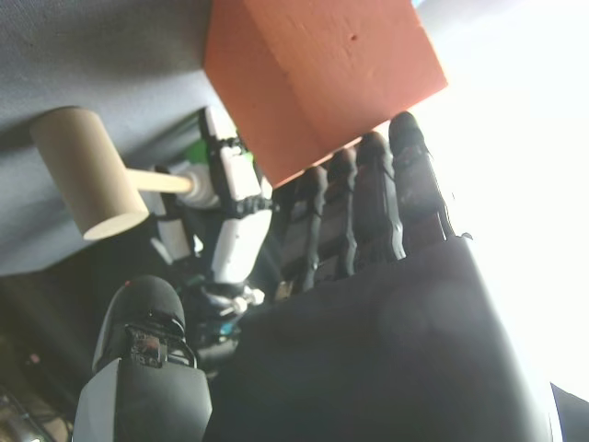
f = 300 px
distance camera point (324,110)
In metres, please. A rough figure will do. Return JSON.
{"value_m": 0.16}
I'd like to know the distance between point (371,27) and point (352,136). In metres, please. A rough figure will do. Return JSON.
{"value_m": 0.06}
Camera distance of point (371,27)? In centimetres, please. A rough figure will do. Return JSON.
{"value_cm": 17}
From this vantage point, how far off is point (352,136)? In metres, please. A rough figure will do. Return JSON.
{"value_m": 0.16}
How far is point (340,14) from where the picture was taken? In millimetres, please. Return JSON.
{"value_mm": 161}
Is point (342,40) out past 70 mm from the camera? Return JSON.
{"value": true}
